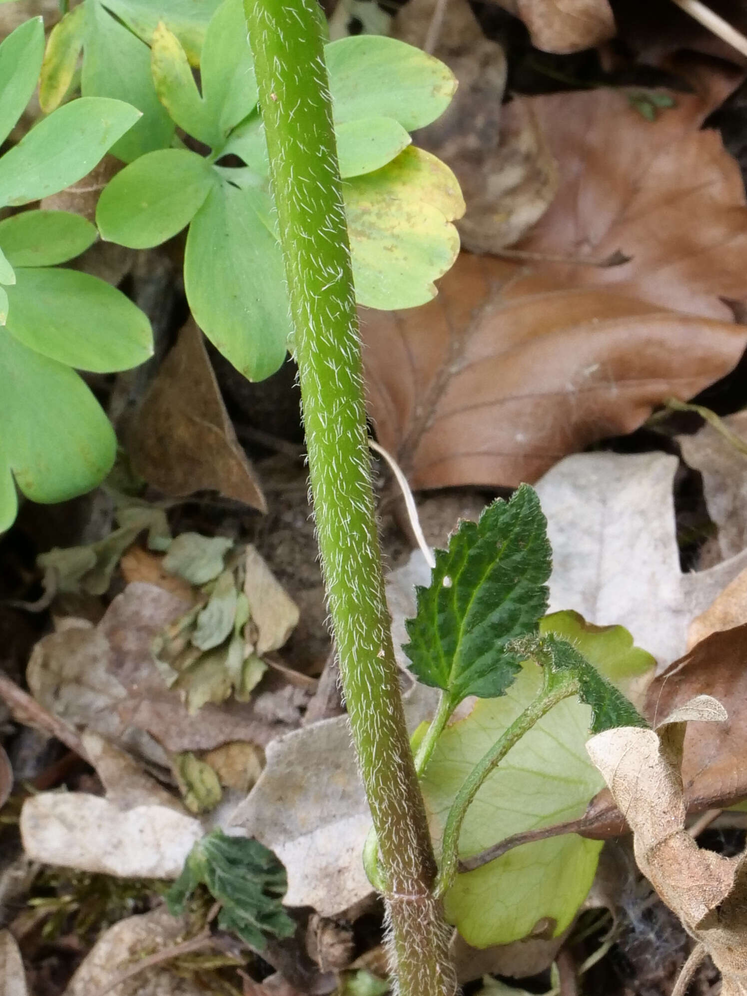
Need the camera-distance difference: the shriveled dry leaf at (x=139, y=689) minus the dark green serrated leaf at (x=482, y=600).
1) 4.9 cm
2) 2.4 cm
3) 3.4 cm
1
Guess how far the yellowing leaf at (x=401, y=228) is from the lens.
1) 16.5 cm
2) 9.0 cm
1
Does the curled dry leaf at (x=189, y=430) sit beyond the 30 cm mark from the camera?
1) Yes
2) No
2
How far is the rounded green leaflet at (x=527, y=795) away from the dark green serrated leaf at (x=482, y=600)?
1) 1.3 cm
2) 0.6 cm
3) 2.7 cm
3
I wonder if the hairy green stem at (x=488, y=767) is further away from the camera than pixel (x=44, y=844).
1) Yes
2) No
2
